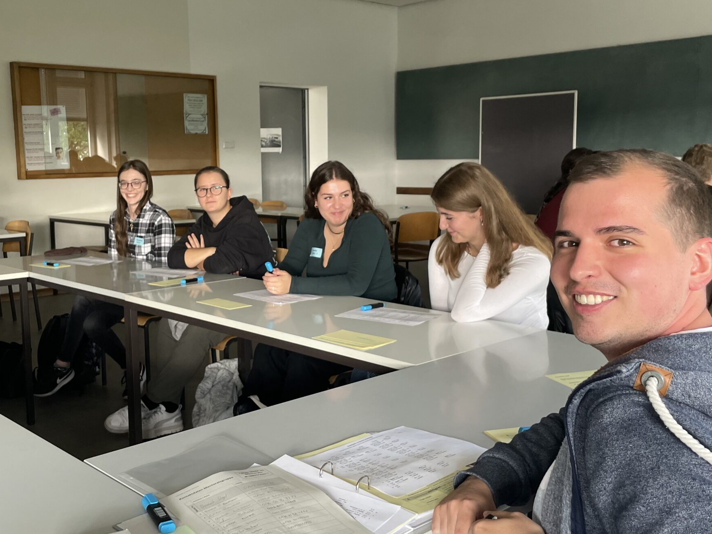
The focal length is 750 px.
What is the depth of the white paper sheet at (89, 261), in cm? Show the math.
Opposite edges: (59, 261), (113, 261)
Actual span ≈ 28.7 cm
Apparent span = 113 − 59 = 54 px
Depth = focal length × actual span ÷ apparent span = 750 × 28.7 ÷ 54 = 398.6 cm
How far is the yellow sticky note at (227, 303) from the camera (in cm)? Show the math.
Opposite edges: (197, 301), (250, 304)
Actual span ≈ 20.3 cm
Apparent span = √((250 − 197)² + (304 − 301)²) = 53 px
Depth = focal length × actual span ÷ apparent span = 750 × 20.3 ÷ 53 = 287.3 cm
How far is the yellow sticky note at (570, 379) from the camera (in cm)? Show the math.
Opposite edges: (547, 376), (594, 372)
Actual span ≈ 11.5 cm
Apparent span = √((594 − 547)² + (376 − 372)²) = 47 px
Depth = focal length × actual span ÷ apparent span = 750 × 11.5 ÷ 47 = 183.5 cm
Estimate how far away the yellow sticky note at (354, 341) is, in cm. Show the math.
Opposite edges: (313, 338), (395, 341)
Actual span ≈ 24.6 cm
Apparent span = √((395 − 313)² + (341 − 338)²) = 82 px
Depth = focal length × actual span ÷ apparent span = 750 × 24.6 ÷ 82 = 225.0 cm
